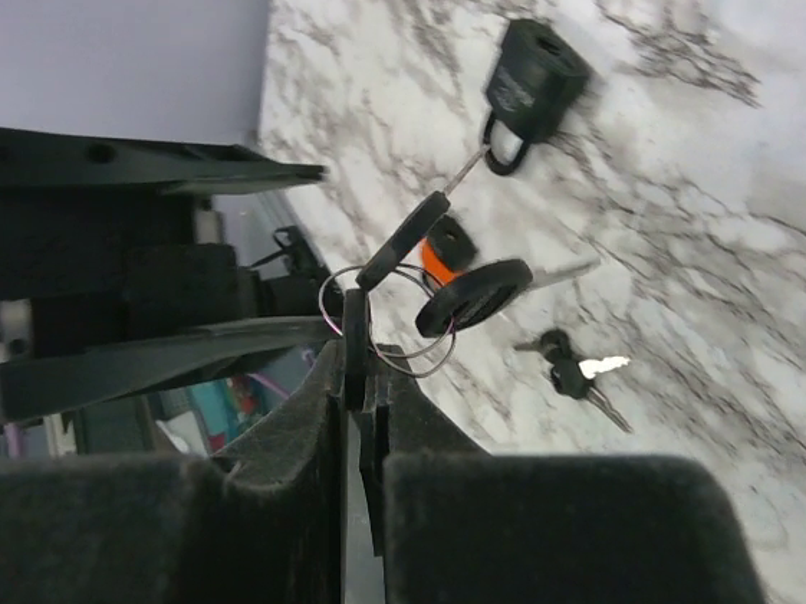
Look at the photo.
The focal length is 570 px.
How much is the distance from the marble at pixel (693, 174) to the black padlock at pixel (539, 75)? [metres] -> 0.093 m
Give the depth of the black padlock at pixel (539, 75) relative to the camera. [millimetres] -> 298 mm
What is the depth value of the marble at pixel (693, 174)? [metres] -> 0.265 m
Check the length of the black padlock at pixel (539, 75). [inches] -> 3.4 in
